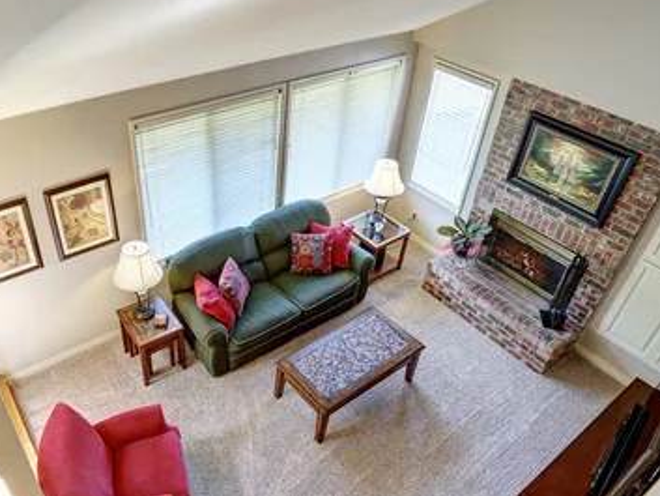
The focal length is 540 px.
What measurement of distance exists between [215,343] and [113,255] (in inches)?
44.6

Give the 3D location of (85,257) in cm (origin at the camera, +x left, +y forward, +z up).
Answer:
(198, 414, -8)

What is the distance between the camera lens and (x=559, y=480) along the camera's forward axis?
3.18 m

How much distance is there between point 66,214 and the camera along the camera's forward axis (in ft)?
12.7

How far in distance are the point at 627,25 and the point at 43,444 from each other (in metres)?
4.61

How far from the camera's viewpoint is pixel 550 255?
17.0 ft

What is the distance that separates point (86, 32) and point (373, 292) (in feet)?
13.6

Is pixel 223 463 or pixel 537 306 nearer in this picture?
pixel 223 463

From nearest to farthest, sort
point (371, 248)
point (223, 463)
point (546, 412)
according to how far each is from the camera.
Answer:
point (223, 463) → point (546, 412) → point (371, 248)

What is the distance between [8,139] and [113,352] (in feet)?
6.76

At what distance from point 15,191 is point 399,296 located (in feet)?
12.0

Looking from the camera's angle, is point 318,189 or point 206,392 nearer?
point 206,392

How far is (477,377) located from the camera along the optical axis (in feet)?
16.1

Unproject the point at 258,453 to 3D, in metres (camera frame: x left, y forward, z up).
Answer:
(0.54, 4.01, -1.54)

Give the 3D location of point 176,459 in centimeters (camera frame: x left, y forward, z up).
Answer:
(102, 346, -140)

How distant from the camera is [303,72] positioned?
190 inches

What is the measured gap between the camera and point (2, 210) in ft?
11.5

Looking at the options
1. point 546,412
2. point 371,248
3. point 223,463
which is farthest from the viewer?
point 371,248

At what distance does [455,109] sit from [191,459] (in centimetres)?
401

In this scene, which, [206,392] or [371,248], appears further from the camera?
[371,248]

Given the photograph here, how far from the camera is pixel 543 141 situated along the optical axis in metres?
4.94

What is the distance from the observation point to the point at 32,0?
1.39 metres

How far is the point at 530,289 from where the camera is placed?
212 inches
